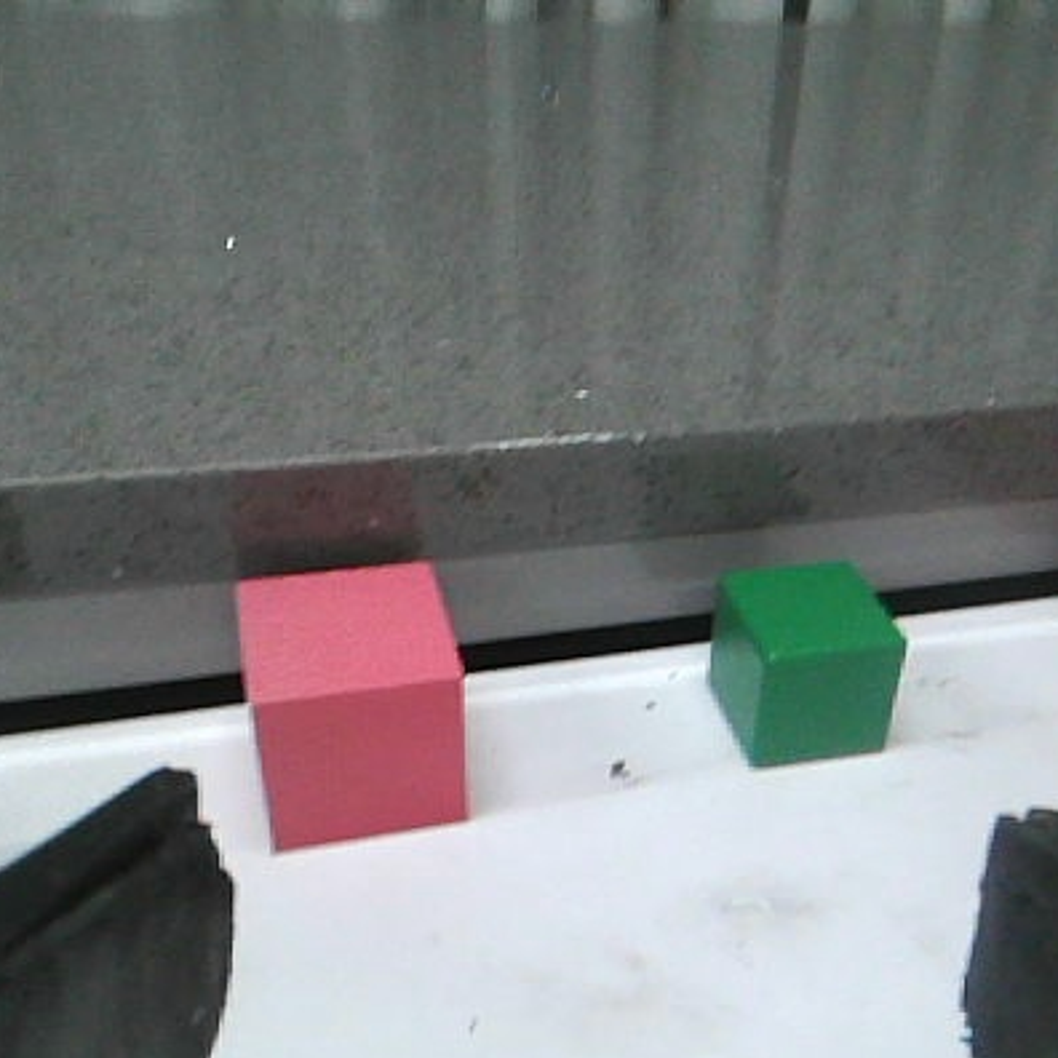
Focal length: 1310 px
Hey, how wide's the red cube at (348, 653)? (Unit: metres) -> 0.057 m
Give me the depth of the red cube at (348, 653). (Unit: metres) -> 0.377 m
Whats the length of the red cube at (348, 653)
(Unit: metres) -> 0.080 m
